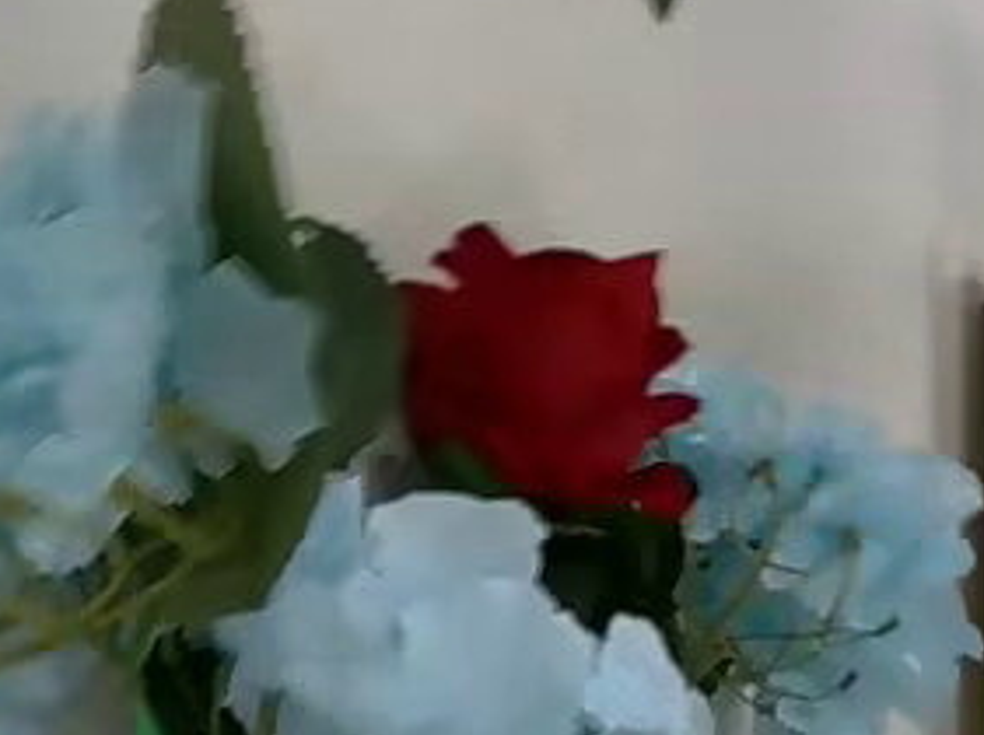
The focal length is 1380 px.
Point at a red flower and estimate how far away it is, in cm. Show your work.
Pixel: (555, 379)
Edge pixels: (539, 499), (559, 248)
Span in pixels = √((559 − 539)² + (499 − 248)²) = 252 px
Real span ≈ 6.1 cm
Distance = focal length × real span / span in pixels = 1380 × 6.1 / 252 = 33.4 cm
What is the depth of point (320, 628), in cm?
23.5
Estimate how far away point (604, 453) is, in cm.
33.6
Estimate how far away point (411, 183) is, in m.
0.381
